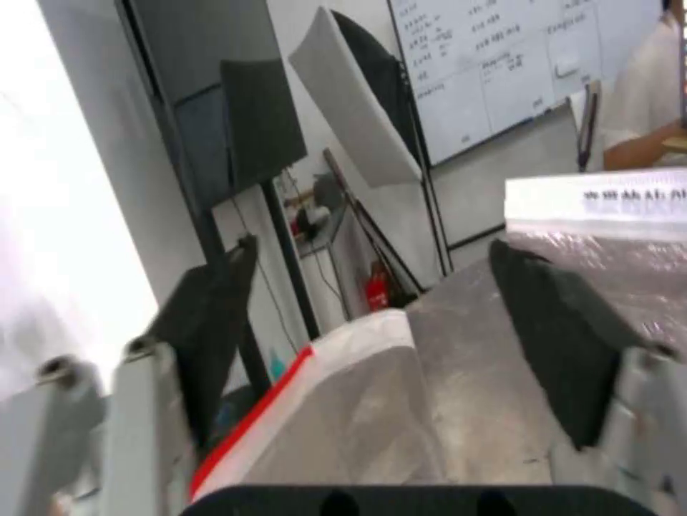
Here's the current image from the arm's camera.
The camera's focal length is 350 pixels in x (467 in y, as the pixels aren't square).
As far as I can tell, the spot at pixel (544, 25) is 2.55 m from the camera.
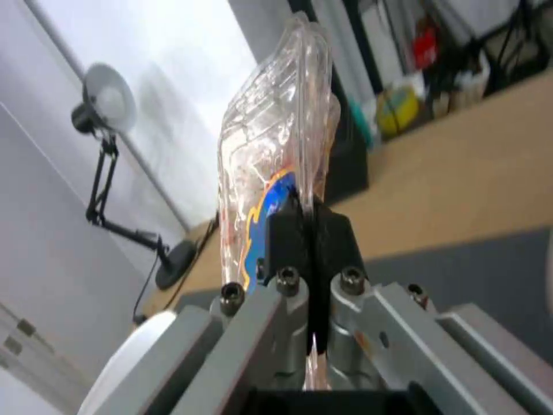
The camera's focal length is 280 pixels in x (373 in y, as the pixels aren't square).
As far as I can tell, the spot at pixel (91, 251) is 1.13 m from the camera.
